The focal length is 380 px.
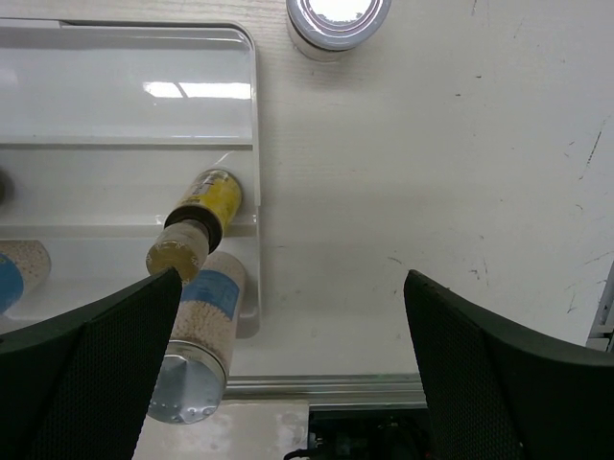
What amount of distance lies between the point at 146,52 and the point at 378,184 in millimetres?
223

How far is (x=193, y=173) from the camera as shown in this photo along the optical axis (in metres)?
0.332

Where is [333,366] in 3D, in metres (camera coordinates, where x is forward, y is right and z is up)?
(0.419, 0.029, -0.146)

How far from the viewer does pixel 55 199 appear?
33.2 cm

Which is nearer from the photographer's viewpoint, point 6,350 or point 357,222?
point 6,350

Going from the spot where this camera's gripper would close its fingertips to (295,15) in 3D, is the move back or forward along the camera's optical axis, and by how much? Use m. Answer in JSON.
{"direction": "forward", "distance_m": 0.068}

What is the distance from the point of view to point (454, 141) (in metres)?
0.337

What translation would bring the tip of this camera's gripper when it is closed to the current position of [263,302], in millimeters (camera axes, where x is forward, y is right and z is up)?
(236, -39, -52)

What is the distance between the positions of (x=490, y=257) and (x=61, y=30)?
1.373 feet

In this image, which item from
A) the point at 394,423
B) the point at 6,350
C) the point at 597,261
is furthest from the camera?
the point at 394,423

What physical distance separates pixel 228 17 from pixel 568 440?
330 mm

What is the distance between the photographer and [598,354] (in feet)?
0.230

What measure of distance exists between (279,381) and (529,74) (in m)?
0.392

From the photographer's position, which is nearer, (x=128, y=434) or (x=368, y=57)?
(x=128, y=434)

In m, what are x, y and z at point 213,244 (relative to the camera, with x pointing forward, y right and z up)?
(0.241, -0.060, -0.006)

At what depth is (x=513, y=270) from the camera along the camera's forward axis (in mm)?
386

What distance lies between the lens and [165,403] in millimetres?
231

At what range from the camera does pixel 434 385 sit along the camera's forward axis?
0.114 meters

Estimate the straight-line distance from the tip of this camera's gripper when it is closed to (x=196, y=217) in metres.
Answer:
0.108

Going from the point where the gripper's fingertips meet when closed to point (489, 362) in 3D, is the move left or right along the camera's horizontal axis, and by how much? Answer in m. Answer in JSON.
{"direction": "right", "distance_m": 0.046}

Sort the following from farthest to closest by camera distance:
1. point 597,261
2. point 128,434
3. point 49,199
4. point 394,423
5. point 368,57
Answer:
point 394,423, point 597,261, point 49,199, point 368,57, point 128,434

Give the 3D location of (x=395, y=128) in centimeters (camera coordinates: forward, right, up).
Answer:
(33.1, 7.8, 9.5)

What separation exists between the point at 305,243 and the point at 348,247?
4.3 centimetres

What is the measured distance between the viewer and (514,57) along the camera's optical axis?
0.315 metres

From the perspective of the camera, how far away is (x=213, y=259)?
1.134ft

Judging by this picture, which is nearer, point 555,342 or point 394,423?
point 555,342

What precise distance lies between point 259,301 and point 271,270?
0.033 meters
